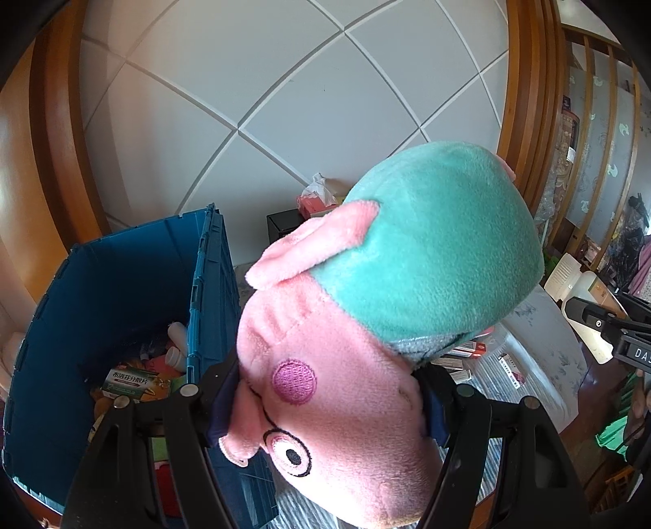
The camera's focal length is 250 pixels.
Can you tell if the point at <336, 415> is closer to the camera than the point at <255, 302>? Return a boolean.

true

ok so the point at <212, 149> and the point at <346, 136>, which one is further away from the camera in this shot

Of the point at <212, 149> and the point at <346, 136>, the more remote from the camera is the point at <346, 136>.

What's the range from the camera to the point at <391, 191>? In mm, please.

The camera depth at the point at <391, 191> is 77 millimeters.

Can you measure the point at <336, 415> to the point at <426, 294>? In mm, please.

Going straight from the point at <336, 415> to the point at <426, 294> covers 47 millimeters.

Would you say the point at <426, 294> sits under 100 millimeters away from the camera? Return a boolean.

true

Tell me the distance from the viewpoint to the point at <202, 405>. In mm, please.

The estimated depth of the point at <202, 405> from the camera is 67 millimeters.

